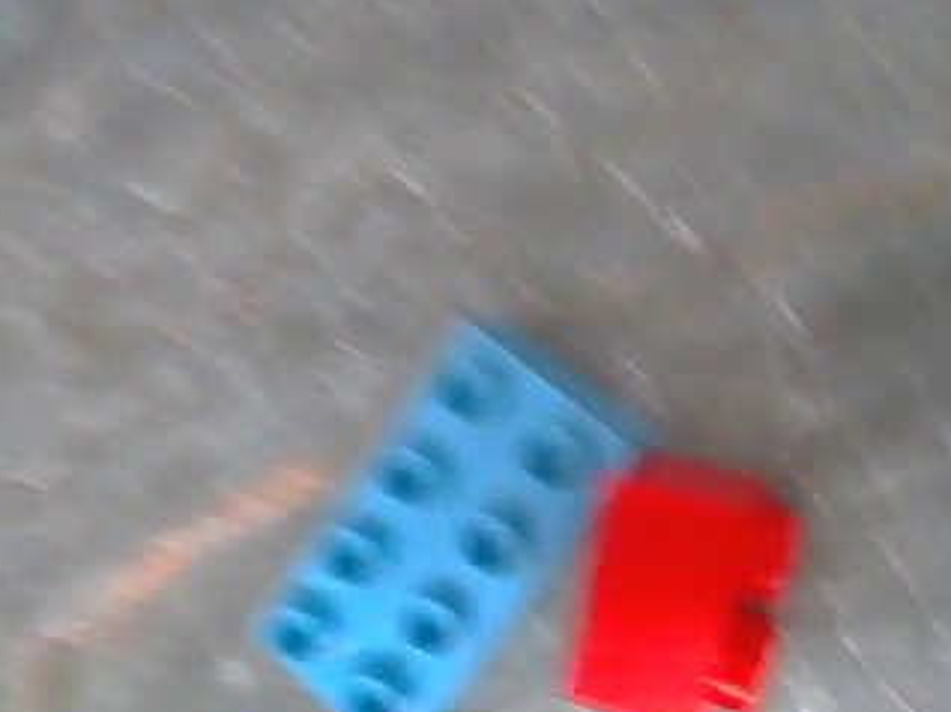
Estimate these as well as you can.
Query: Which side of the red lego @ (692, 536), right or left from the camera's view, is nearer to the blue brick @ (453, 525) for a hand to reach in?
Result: Left.
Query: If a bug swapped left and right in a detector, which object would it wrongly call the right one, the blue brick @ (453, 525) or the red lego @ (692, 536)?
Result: The blue brick.
